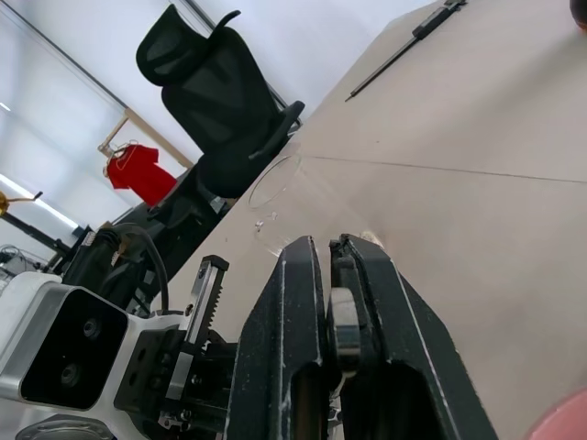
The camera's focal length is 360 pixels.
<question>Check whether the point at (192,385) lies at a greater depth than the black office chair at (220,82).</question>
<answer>no</answer>
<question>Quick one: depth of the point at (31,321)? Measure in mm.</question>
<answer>approximately 138 millimetres</answer>
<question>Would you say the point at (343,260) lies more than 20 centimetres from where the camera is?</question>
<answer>no</answer>
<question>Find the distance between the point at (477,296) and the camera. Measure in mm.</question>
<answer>approximately 238 millimetres</answer>
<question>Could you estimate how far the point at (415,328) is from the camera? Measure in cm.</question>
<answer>approximately 6.2 centimetres</answer>
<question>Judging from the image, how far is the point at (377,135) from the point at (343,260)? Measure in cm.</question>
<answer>approximately 42.6 centimetres</answer>
